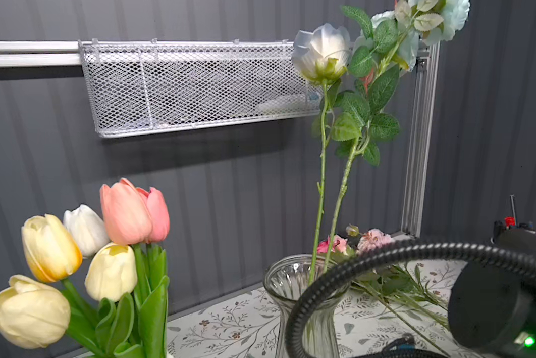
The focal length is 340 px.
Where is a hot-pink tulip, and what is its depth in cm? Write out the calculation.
Position in the image: (126, 217)
Endpoints: (104, 218), (146, 206)
Span in pixels = √((146 - 104)² + (218 - 206)²) = 44 px
Physical span ≈ 3.0 cm
Distance from the camera = focal length · physical span / span in pixels = 340 · 3.0 / 44 = 23.2 cm
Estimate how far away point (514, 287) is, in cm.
16.6
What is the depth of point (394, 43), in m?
0.416
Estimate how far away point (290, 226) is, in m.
0.796
